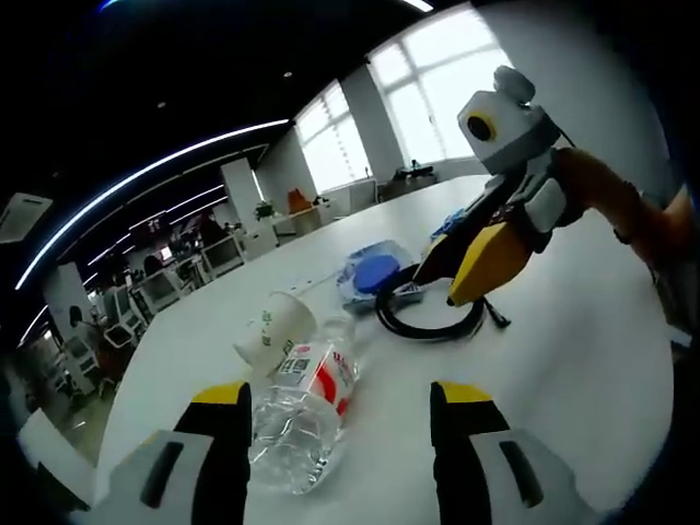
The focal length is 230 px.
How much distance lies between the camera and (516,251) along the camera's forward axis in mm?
104

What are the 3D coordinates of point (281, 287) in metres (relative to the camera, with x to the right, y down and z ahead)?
(-0.148, 0.028, 0.513)

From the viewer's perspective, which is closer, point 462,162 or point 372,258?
point 372,258

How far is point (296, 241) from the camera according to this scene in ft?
3.356

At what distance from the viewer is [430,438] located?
0.126 m

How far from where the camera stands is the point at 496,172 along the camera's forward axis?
0.525ft

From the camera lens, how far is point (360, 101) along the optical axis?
244.8 centimetres

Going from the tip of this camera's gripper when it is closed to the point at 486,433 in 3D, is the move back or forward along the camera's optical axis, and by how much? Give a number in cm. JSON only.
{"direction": "back", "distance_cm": 6.8}

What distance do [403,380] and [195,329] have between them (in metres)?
0.490

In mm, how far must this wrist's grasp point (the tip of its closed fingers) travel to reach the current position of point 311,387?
42

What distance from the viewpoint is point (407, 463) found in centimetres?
11.4

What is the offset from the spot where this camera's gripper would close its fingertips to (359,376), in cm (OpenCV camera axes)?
(1.5, 4.8, 8.4)

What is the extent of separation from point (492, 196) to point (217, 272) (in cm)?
269.8

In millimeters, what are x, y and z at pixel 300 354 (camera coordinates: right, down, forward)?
(-38, 65, 178)

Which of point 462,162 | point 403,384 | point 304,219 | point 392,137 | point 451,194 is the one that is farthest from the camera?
point 304,219

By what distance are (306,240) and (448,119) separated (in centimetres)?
203.7

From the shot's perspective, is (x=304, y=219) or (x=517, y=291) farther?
(x=304, y=219)

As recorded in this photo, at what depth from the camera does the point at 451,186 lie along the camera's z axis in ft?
3.699

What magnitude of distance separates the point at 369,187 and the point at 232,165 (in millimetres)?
3847

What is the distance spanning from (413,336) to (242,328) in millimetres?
306

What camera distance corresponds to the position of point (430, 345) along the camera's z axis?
0.700 feet

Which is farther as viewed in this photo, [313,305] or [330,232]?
[330,232]

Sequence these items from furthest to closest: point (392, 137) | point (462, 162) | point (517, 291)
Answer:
point (392, 137)
point (462, 162)
point (517, 291)

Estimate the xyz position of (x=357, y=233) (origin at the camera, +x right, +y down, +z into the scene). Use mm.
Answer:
(34, -135, 754)

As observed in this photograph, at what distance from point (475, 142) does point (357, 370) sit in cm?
23.7

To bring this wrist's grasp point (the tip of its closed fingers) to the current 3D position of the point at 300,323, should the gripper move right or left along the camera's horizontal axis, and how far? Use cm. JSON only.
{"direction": "left", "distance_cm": 5.1}

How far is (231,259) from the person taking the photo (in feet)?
7.927
